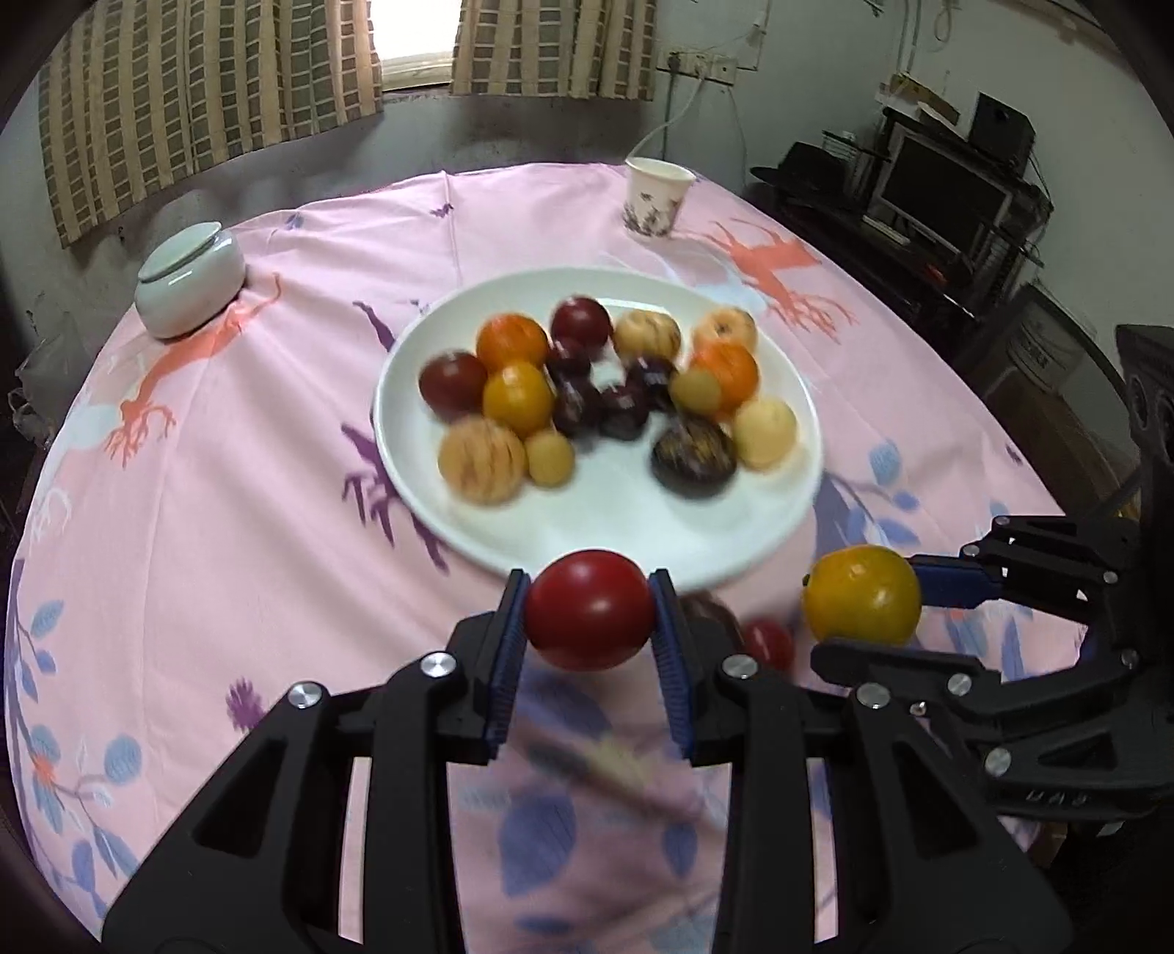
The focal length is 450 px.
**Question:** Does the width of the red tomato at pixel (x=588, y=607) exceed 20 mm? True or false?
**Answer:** True

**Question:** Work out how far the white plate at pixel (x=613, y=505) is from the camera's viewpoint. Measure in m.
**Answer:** Approx. 0.226 m

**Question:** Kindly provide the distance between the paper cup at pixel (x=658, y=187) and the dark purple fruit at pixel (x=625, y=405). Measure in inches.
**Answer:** Approx. 11.1 in

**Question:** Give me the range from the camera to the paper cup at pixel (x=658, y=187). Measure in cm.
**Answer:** Approx. 37.8 cm

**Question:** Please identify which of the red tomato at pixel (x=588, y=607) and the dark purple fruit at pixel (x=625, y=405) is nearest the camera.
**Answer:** The red tomato

